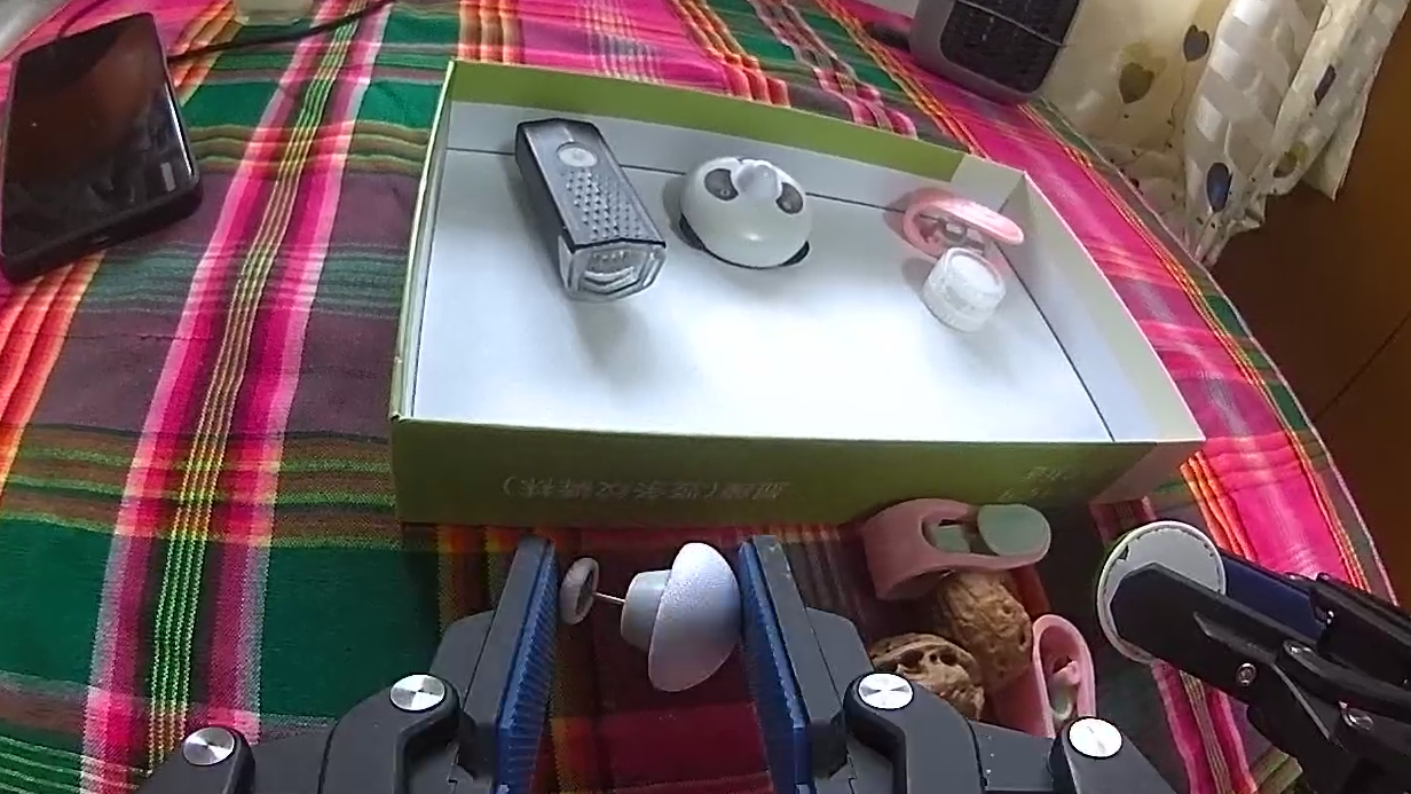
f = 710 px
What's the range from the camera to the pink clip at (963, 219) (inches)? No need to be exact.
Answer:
About 10 in.
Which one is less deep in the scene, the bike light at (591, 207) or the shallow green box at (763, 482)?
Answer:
Should be the shallow green box.
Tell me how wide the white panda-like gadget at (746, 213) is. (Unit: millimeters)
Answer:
Around 43 mm across.
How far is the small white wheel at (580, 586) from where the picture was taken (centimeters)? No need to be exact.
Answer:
It's roughly 12 cm from the lens.
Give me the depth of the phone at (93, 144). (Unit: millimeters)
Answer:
That's 179 mm.
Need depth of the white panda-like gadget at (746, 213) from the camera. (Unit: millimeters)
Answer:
The camera is 219 mm from the white panda-like gadget at (746, 213).
